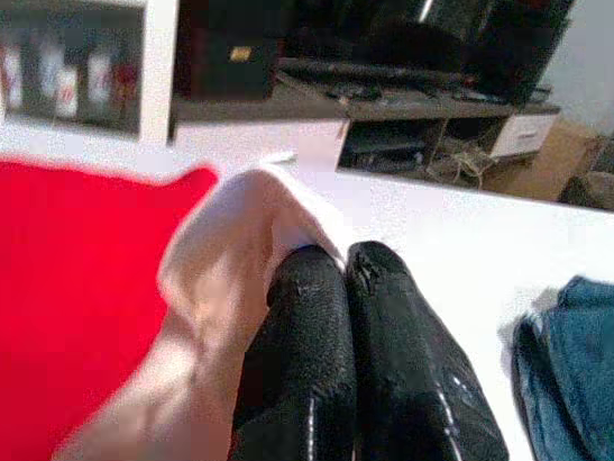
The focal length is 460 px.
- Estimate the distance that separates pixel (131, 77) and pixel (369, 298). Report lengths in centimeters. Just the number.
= 97.8
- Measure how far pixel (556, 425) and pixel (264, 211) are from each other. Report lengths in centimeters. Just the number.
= 30.0
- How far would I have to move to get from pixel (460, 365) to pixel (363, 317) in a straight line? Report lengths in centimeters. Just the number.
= 1.5
